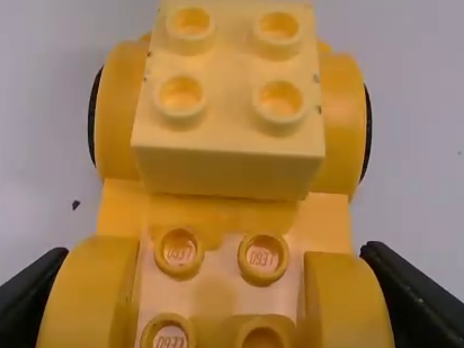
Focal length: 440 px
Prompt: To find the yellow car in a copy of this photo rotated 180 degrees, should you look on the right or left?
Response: Left.

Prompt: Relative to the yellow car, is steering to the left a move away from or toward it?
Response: Away from.

